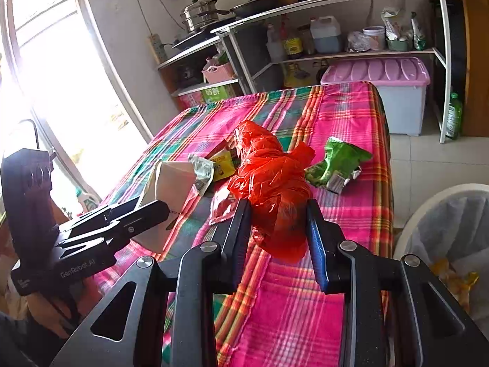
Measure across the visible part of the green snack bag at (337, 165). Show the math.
Physical size ~ 6.7 cm
Endpoints: (320, 188), (353, 144)
Size in pixels = sqrt((353 - 320)**2 + (188 - 144)**2) = 55 px
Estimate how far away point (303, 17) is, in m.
1.108
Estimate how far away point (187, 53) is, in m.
1.107
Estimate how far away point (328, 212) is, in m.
0.225
